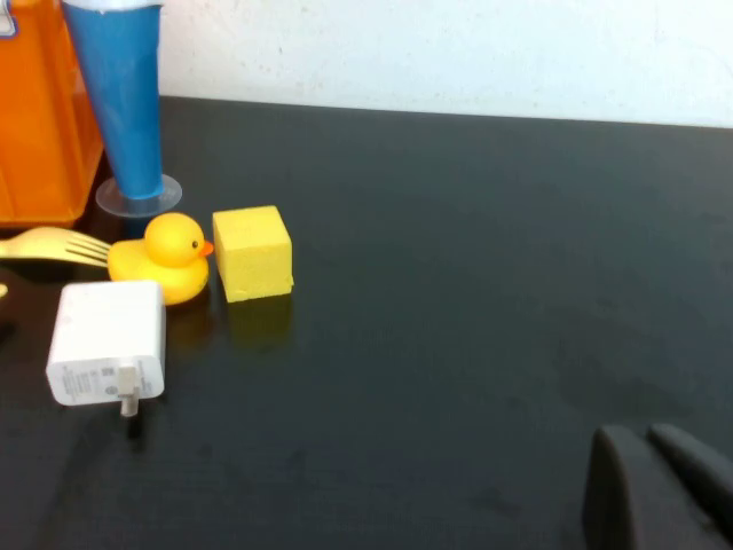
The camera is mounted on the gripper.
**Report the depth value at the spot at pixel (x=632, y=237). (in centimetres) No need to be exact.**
48 cm.

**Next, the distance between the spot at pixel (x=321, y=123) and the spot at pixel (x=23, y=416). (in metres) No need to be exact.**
0.34 m.

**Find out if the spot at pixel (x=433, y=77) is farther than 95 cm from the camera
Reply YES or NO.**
NO.

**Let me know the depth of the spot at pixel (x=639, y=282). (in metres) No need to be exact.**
0.44 m.

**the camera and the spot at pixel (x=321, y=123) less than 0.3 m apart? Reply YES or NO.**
NO.

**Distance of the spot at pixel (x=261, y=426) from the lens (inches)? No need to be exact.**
13 in.

